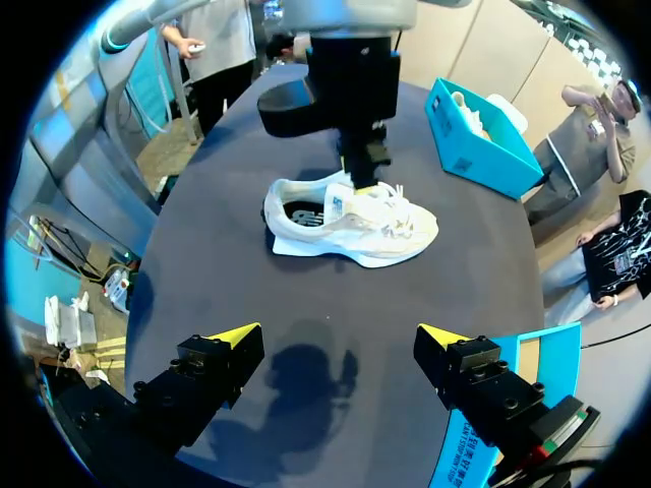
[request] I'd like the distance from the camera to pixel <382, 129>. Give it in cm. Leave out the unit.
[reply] 16.6
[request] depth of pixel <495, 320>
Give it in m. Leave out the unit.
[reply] 0.344
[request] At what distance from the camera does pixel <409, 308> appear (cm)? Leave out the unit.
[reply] 33.8
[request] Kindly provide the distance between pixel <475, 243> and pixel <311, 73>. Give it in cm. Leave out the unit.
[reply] 44.7
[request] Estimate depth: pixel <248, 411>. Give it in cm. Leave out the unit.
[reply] 24.3
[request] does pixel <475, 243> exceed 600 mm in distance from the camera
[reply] No
